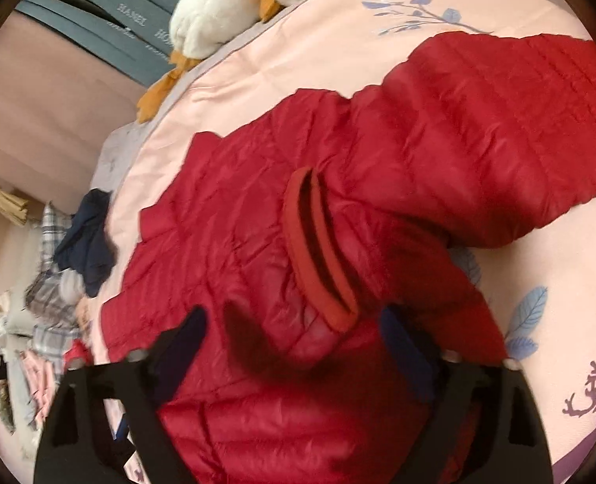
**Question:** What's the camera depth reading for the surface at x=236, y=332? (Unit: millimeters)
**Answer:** 148 millimeters

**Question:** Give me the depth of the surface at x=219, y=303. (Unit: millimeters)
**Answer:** 165 millimeters

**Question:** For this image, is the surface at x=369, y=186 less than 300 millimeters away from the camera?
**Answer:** Yes

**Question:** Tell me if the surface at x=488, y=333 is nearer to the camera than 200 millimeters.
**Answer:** Yes

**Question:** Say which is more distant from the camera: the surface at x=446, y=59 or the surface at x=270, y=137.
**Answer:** The surface at x=270, y=137

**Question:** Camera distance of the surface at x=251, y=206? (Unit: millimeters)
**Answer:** 175 millimeters

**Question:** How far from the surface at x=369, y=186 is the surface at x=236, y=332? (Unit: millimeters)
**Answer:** 121 millimeters

